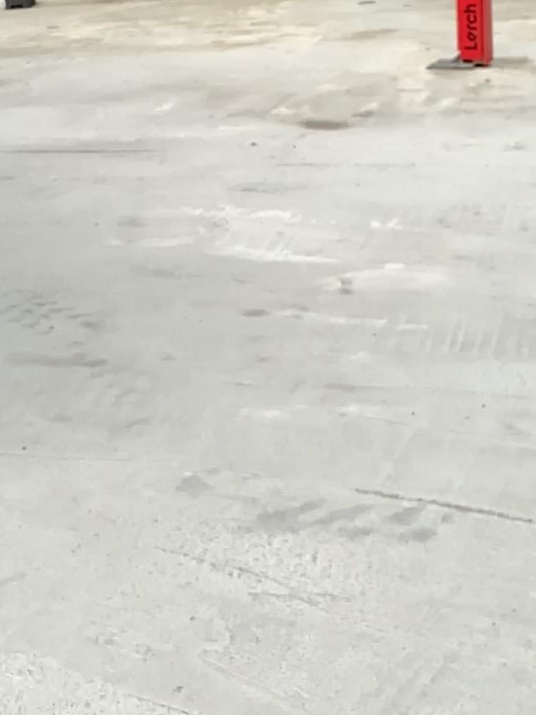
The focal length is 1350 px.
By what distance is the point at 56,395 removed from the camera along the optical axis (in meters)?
3.76

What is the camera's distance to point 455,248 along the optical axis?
491cm

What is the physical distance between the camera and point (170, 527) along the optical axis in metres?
3.02

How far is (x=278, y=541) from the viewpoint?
296cm

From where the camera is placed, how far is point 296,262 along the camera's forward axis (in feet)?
15.9

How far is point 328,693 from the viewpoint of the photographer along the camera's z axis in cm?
245

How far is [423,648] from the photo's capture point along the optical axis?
256 cm

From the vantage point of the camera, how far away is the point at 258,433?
3.48 metres
